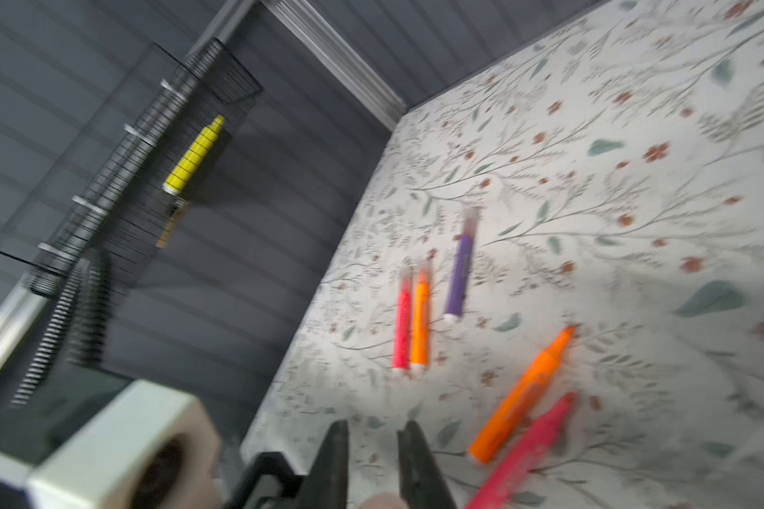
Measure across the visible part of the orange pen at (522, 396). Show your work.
Real size ≈ 11.6 cm
Edge pixels: (474, 458), (574, 332)
Apparent size = √((574 - 474)² + (458 - 332)²) = 161 px
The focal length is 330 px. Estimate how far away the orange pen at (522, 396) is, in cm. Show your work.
Distance = focal length · real size / apparent size = 330 · 11.6 / 161 = 23.8 cm
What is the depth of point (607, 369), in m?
0.220
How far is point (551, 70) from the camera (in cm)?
41.0
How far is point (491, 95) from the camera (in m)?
0.490
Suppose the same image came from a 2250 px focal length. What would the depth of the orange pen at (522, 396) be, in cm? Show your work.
Distance = focal length · real size / apparent size = 2250 · 11.6 / 161 = 162.1 cm
